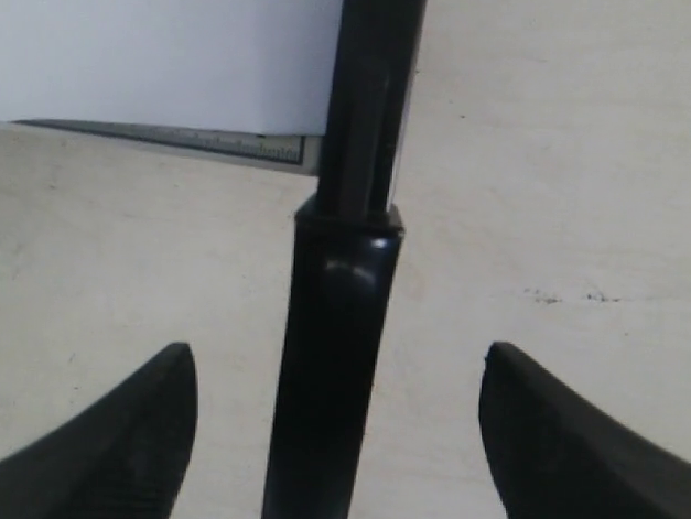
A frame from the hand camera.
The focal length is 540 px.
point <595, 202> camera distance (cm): 16.4
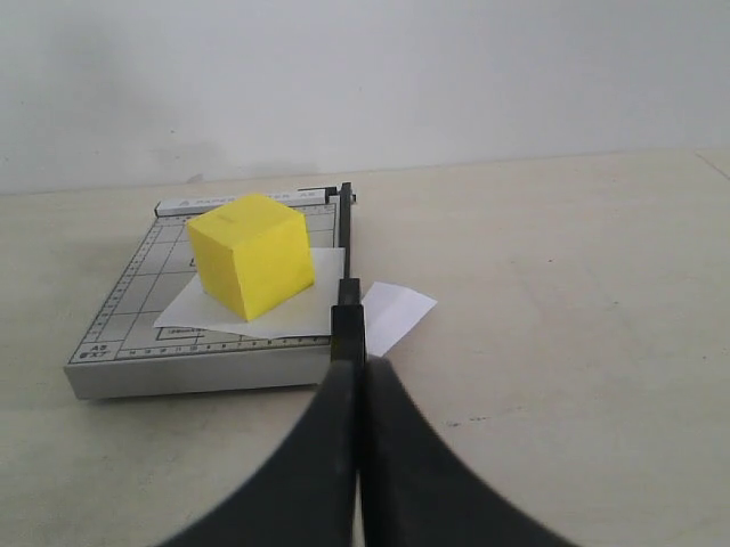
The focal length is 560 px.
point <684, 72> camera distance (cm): 62.9
